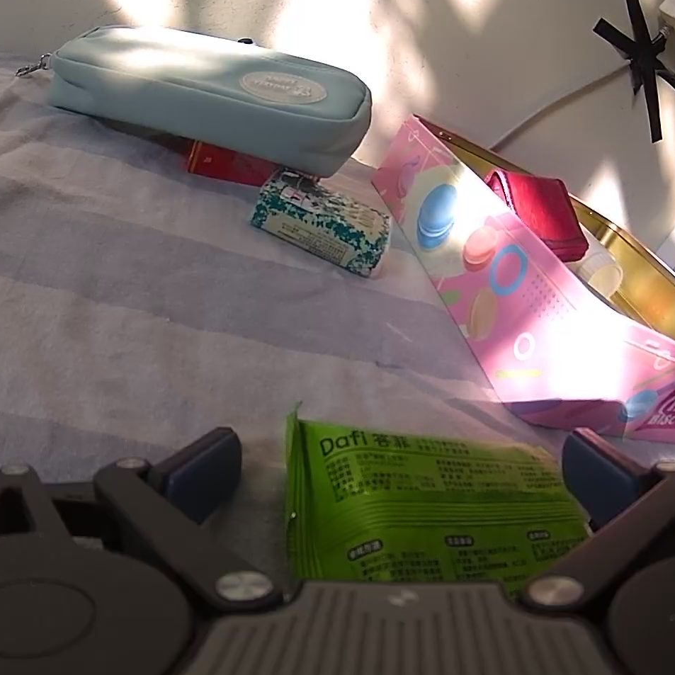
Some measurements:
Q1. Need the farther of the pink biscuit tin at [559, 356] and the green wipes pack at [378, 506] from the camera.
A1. The pink biscuit tin

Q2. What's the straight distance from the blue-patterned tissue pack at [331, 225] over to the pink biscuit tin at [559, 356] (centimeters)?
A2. 13.5cm

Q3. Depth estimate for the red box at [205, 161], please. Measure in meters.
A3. 0.298m

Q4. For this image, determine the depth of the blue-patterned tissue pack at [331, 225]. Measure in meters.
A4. 0.278m

